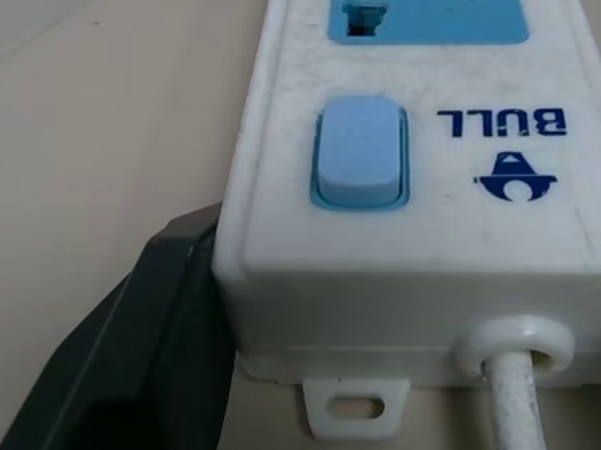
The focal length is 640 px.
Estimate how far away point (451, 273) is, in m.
0.072
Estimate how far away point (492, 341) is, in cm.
7.8
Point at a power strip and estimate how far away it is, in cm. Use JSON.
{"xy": [439, 210], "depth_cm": 7.7}
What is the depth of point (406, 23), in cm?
10.3
